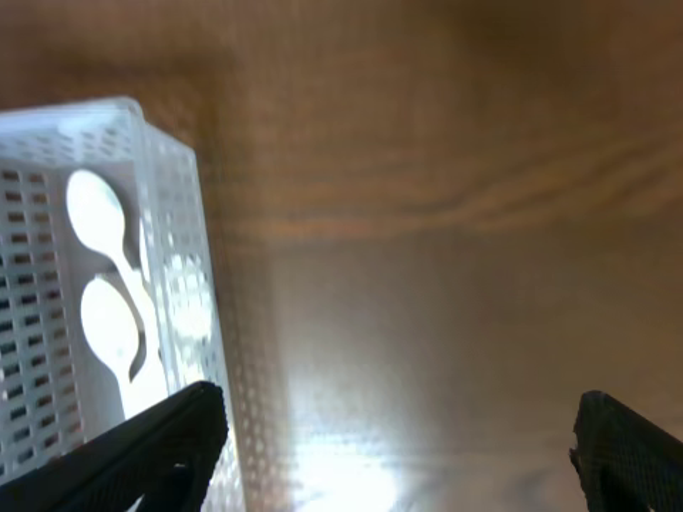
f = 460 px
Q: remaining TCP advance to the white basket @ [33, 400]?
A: Approximately 15.4 cm.
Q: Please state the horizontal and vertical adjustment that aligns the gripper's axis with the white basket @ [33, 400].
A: Left: 23.4 cm / down: 13.6 cm.
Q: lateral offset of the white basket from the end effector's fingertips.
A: Left: 23.4 cm.
